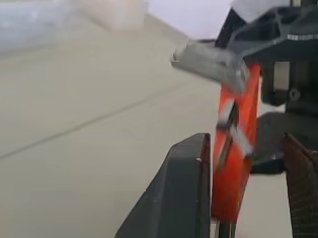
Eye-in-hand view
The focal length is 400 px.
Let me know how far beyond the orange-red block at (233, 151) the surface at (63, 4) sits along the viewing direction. 523 mm
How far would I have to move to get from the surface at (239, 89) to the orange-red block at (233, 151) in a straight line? 15 mm
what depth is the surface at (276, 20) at 141 mm
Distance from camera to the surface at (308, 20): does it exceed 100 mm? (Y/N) Y
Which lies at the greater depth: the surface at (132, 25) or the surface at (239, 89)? The surface at (132, 25)
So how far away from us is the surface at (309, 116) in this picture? 175 mm
